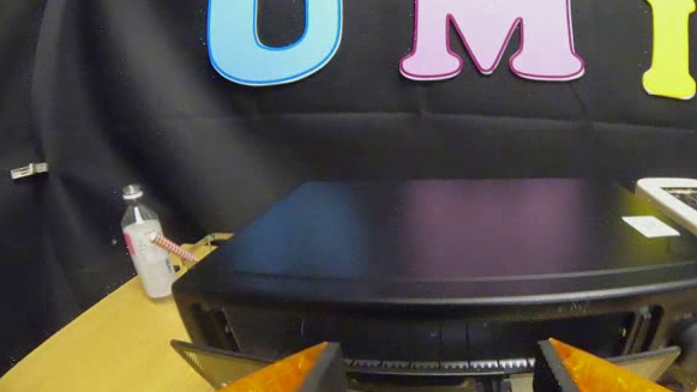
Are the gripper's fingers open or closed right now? The gripper is open, with a wide gap between its two fingers.
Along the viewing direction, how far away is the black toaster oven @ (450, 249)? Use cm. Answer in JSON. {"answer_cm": 21.8}
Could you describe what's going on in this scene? A glossy black appliance sits in front of a black cloth backdrop decorated with big, colourful letters. To its left, a bottle stands on a light wooden surface near something with red and white stripes. Two gripper fingers with orange on them reach in from the bottom of the view.
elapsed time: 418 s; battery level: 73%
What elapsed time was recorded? The recorded elapsed time was 418 s.
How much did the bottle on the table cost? I can't tell what the bottle cost from the photo.
